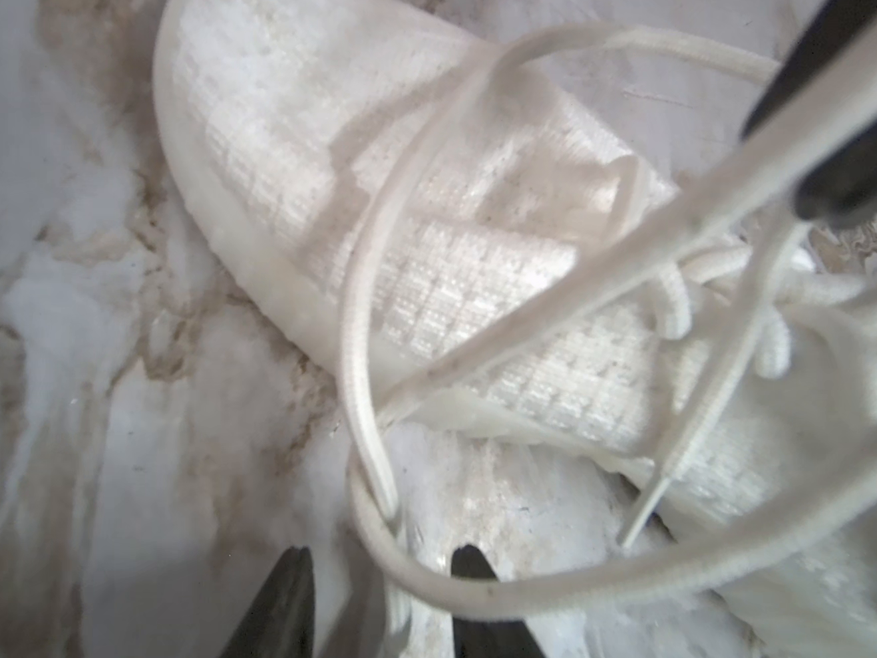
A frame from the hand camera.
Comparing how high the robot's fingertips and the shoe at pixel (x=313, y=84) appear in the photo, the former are lower.
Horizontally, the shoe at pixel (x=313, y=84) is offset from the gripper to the left.
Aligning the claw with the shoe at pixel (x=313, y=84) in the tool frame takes 13 mm left and 86 mm up.
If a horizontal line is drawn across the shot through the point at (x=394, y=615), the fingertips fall above it.
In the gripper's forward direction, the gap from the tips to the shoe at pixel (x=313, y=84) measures 33 mm.
